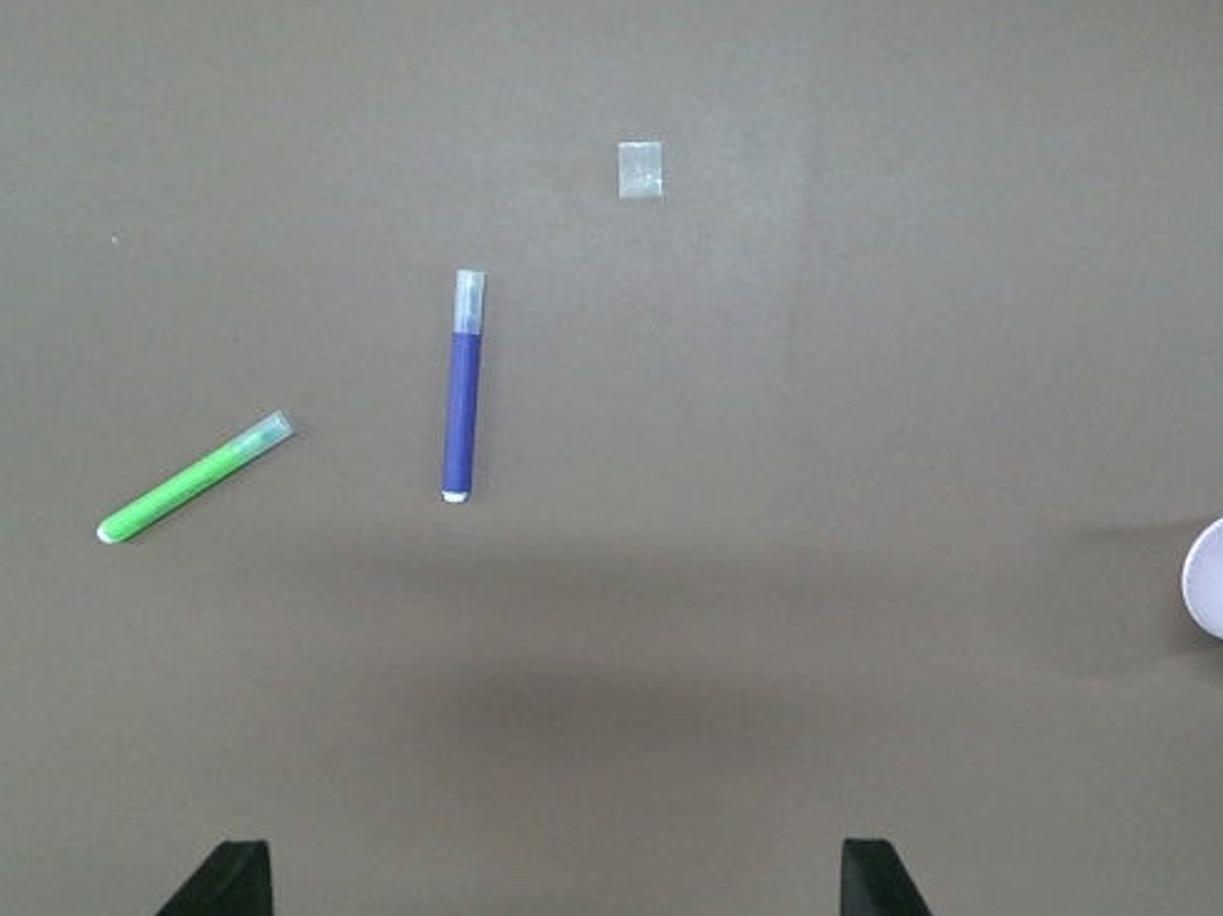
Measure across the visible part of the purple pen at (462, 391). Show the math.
Real size ≈ 13.3 cm
Opposite edges: (455, 502), (471, 271)
Apparent size = √((471 - 455)² + (502 - 271)²) = 232 px
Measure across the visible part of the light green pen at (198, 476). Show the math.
Real size ≈ 13.5 cm
Opposite edges: (99, 539), (285, 422)
Apparent size = √((285 - 99)² + (539 - 422)²) = 220 px
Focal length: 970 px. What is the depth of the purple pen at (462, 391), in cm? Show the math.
Depth = focal length × real size / apparent size = 970 × 13.3 / 232 = 55.6 cm
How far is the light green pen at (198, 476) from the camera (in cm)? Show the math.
Depth = focal length × real size / apparent size = 970 × 13.5 / 220 = 59.5 cm
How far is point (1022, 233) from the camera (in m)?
0.538
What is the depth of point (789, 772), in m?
0.591
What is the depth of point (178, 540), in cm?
57.9
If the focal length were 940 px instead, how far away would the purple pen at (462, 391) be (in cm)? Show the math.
Depth = focal length × real size / apparent size = 940 × 13.3 / 232 = 53.9 cm
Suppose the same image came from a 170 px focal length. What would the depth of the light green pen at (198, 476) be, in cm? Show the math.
Depth = focal length × real size / apparent size = 170 × 13.5 / 220 = 10.4 cm
